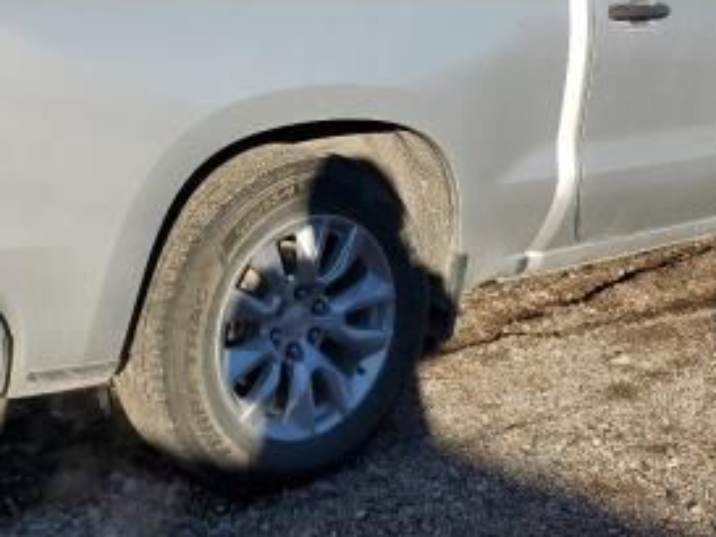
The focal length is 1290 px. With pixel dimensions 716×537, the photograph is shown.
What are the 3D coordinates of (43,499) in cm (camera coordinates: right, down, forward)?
(-83, 60, 343)

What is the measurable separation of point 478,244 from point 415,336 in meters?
0.34

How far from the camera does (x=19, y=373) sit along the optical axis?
2888mm

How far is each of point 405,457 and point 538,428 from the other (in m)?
0.46

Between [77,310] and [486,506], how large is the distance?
124cm

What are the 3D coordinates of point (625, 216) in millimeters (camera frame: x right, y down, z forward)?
(843, -168, 4101)

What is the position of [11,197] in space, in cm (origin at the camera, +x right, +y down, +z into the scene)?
(-73, -15, 269)

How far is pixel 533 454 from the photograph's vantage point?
3759 millimetres

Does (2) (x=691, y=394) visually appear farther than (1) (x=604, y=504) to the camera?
Yes

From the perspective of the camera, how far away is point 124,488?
3477mm

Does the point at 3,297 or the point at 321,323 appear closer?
the point at 3,297

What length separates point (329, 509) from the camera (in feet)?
11.3

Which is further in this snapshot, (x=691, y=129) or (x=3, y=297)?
(x=691, y=129)

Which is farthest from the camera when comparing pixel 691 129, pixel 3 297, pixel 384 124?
pixel 691 129

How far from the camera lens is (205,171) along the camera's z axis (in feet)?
10.3

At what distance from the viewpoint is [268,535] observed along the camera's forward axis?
3303 mm

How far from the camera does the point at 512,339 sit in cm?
466

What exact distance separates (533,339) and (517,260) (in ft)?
2.66

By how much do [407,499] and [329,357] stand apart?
0.42 m

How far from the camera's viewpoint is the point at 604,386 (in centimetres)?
425

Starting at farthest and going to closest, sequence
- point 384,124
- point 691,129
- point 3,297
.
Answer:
point 691,129, point 384,124, point 3,297

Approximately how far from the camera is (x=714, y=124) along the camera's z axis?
165 inches

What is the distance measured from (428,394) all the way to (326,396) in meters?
0.70
